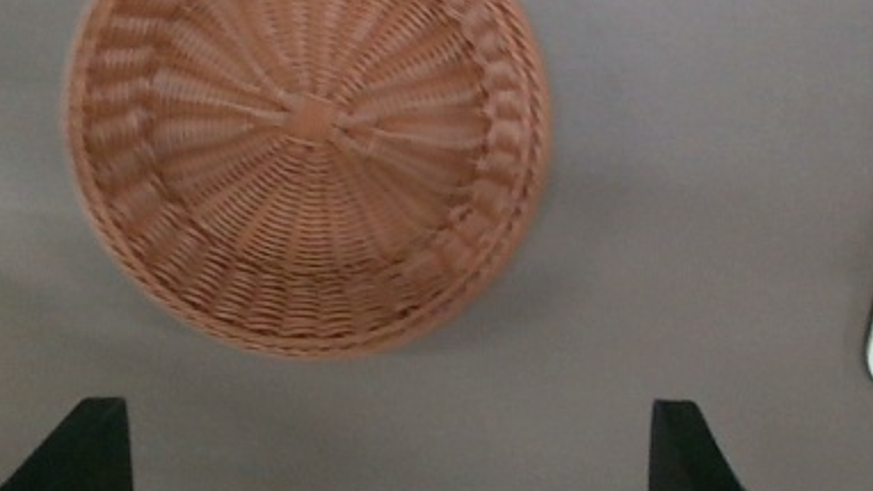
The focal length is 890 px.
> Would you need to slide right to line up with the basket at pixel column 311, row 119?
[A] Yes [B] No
[B]
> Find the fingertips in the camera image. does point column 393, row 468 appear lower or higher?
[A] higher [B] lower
[B]
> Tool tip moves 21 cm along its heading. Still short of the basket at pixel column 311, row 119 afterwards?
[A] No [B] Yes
[B]
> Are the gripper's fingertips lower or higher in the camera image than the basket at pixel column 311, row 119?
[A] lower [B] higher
[A]
